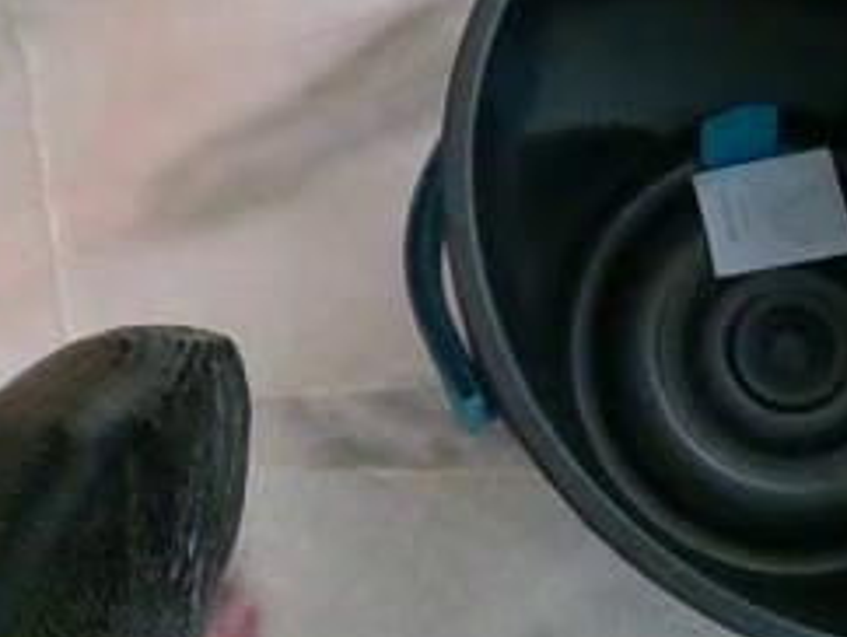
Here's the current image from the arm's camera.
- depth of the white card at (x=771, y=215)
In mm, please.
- About 691 millimetres from the camera.
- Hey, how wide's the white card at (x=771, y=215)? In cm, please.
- Just about 6.7 centimetres.
